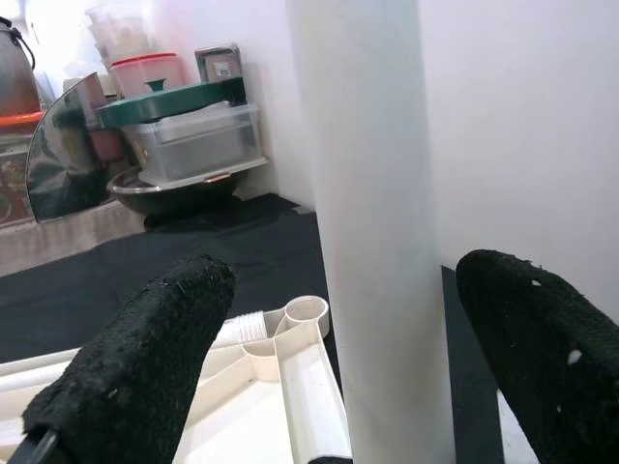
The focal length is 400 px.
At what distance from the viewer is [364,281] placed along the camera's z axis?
0.307 feet

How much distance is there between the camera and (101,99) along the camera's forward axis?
40.49 inches

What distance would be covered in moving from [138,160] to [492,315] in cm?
103.3

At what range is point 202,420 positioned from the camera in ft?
1.190

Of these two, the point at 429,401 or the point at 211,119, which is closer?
the point at 429,401

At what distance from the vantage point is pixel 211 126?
88.1 cm

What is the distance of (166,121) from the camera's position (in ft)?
2.791

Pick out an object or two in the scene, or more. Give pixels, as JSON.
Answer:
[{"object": "dark bowl", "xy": [185, 188]}]

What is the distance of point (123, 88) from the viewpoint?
3.566 feet

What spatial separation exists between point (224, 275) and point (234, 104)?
2.922 feet

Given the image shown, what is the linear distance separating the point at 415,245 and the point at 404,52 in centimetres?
4.3

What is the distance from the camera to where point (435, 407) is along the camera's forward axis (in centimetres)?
10.1

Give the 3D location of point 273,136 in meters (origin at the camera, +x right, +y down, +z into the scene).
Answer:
(-0.088, -0.221, 0.903)

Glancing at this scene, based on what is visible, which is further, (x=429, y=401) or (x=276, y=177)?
(x=276, y=177)

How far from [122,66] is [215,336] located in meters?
1.180

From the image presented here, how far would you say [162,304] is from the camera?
0.072 m

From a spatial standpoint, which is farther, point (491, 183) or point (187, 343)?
point (491, 183)

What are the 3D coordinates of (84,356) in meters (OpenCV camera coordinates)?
(-0.036, 0.020, 0.062)
